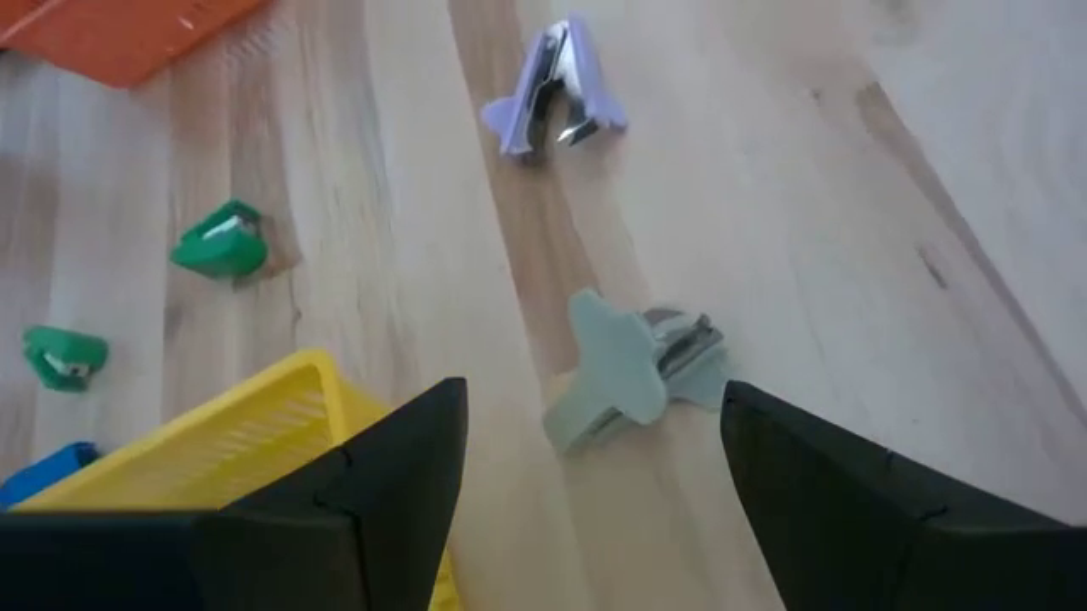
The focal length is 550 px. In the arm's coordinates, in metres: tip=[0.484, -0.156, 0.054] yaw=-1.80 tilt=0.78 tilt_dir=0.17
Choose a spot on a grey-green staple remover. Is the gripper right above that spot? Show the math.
Grey-green staple remover: at (632, 369)
Where the gripper would land: (623, 417)
Offset right in the picture ≈ 0.004 m
Offset up in the picture ≈ 0.010 m
Picture right, in the arm's axes = (cos(yaw), sin(yaw)) = (cos(-1.80), sin(-1.80)) = (-0.227, -0.974)
Picture up, in the arm's axes = (-sin(yaw), cos(yaw)) = (0.974, -0.227)
Move = offset right * picture right + offset up * picture up = 0.004 * (-0.227, -0.974) + 0.010 * (0.974, -0.227) = (0.009, -0.006) m
New position = tip + move = (0.484, -0.156) + (0.009, -0.006) = (0.493, -0.162) m
Length of the move = sqrt(0.009^2 + (-0.006)^2) = 0.011 m
Lined up (within 0.02 m)? 0.011 < 0.02, so yes
